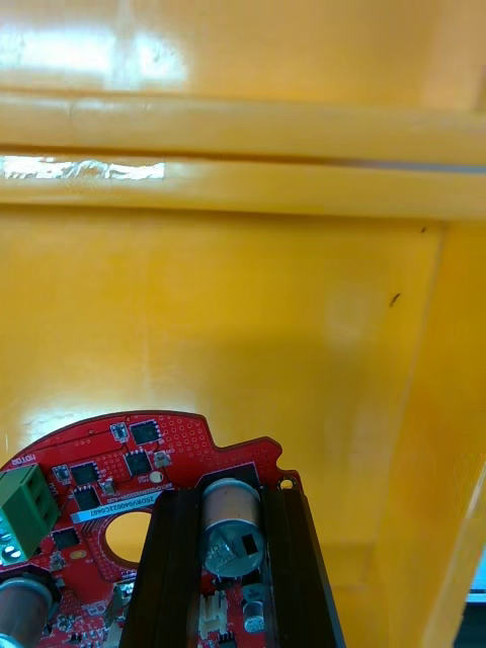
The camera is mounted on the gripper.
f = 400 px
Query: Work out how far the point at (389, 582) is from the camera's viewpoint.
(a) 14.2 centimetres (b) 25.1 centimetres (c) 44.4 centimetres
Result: b
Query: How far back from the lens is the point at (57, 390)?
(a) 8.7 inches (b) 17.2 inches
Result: a
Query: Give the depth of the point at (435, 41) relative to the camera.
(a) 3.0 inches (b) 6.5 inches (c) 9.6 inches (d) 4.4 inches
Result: b
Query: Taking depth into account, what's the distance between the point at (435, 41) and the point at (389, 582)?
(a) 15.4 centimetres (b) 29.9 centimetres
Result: b
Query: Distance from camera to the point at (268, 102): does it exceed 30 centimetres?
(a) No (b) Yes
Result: a
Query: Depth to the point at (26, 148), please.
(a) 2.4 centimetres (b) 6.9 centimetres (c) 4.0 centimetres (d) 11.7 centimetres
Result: d
